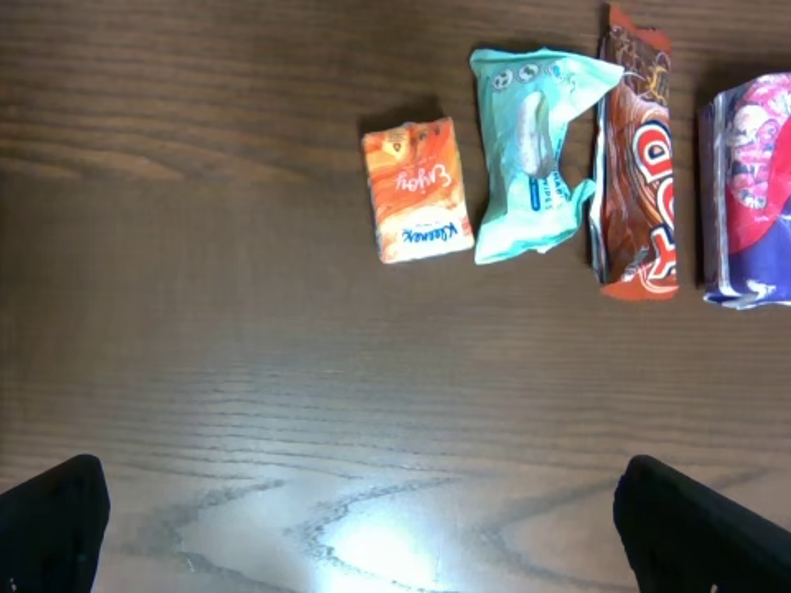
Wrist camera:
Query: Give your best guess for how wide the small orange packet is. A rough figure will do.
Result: about 0.05 metres
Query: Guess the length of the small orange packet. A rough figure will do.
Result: about 0.07 metres
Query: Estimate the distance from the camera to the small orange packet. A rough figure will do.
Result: about 0.29 metres
